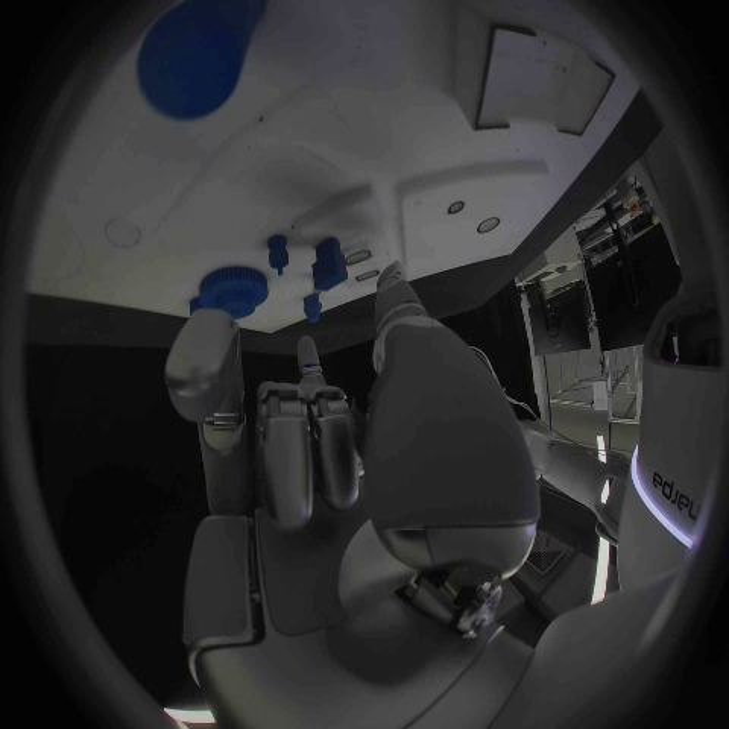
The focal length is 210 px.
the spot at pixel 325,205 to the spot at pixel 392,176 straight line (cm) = 4.3
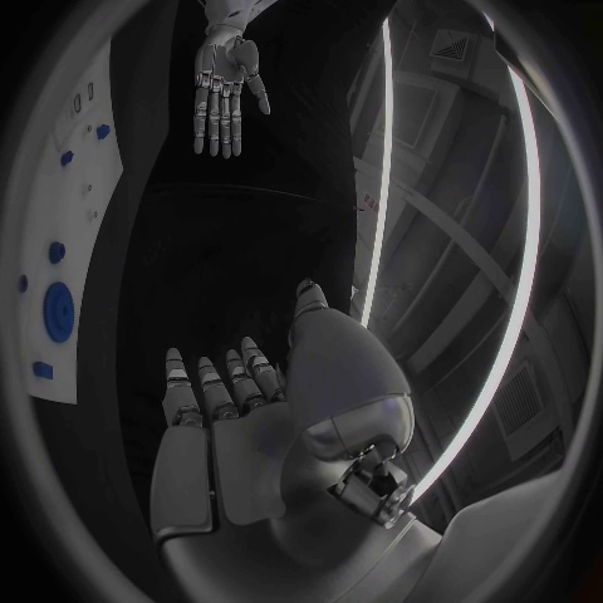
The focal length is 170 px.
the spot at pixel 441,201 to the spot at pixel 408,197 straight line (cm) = 40.8
